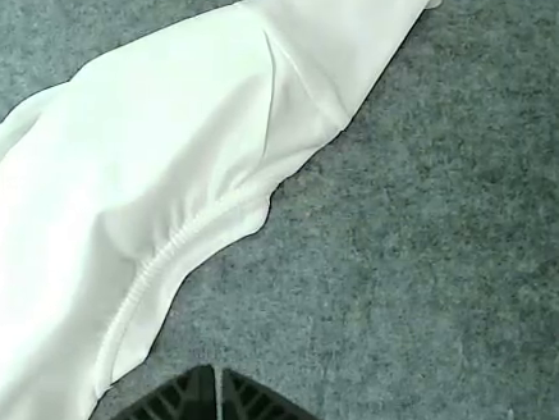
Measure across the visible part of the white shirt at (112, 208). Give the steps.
Actual size ≈ 11.9 cm
Edges: (7, 117), (188, 273)
Size in the image = sqrt((188 - 7)^2 + (273 - 117)^2) = 239 px
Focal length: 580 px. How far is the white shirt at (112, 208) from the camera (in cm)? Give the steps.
Depth = focal length * actual size / size in the image = 580 * 11.9 / 239 = 28.9 cm
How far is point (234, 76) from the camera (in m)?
0.268
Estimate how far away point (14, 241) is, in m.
0.270
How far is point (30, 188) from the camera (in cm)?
27.1
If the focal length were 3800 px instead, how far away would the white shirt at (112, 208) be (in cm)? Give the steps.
Depth = focal length * actual size / size in the image = 3800 * 11.9 / 239 = 189.2 cm
